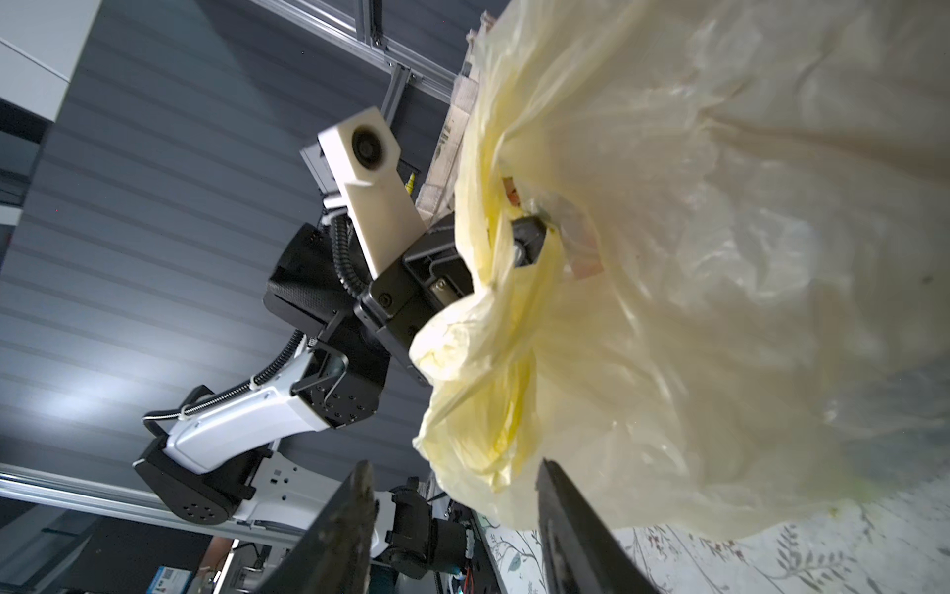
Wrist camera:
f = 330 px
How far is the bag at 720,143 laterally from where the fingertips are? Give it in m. 0.072 right
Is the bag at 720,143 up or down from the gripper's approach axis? up
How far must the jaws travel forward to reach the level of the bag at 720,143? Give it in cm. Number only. 3.4
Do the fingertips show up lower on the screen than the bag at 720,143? yes
